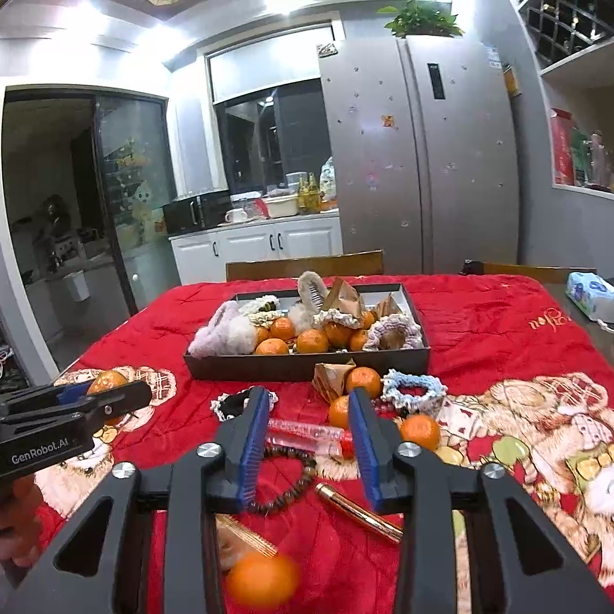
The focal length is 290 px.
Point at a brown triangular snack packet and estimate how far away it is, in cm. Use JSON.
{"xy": [328, 382], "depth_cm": 29.7}
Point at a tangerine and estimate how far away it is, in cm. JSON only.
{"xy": [365, 378], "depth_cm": 30.6}
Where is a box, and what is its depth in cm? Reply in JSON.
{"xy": [297, 367], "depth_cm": 34.5}
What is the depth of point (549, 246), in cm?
89.8
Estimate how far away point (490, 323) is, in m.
0.401
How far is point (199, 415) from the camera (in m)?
0.315
